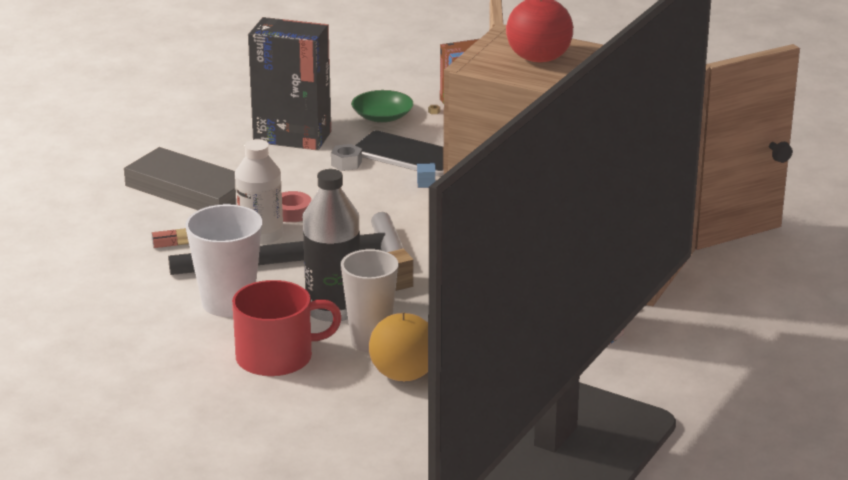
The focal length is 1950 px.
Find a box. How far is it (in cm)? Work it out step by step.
Location: (290, 82)
Opposite edges: (288, 20), (291, 146)
Span in pixels = sqrt((291 - 288)**2 + (146 - 20)**2) = 126 px
Physical span ~ 17.8 cm
Distance = focal length * physical span / span in pixels = 1950 * 17.8 / 126 = 275.5 cm
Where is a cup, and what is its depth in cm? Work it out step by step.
Location: (368, 292)
Opposite edges: (369, 250), (369, 340)
Span in pixels = 340 - 250 = 90 px
Physical span ~ 10.5 cm
Distance = focal length * physical span / span in pixels = 1950 * 10.5 / 90 = 227.5 cm
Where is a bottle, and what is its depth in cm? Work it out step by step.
Location: (329, 242)
Opposite edges: (331, 169), (331, 301)
Span in pixels = 301 - 169 = 132 px
Physical span ~ 16.2 cm
Distance = focal length * physical span / span in pixels = 1950 * 16.2 / 132 = 239.3 cm
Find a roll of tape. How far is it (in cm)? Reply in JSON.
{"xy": [294, 205], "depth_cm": 259.8}
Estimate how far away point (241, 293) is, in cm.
227.1
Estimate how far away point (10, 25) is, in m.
3.118
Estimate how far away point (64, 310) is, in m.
2.374
